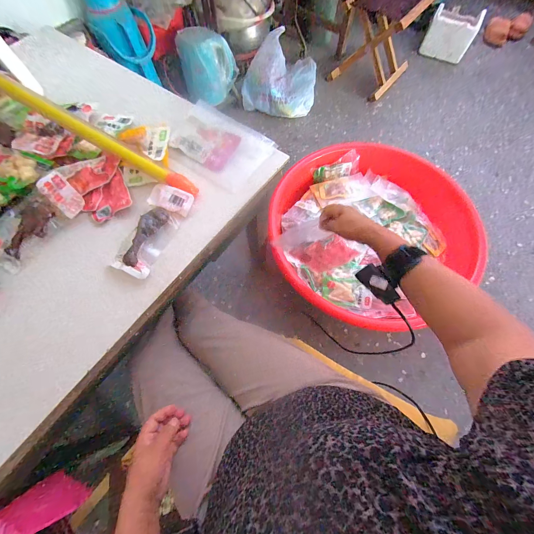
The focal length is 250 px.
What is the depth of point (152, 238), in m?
0.40
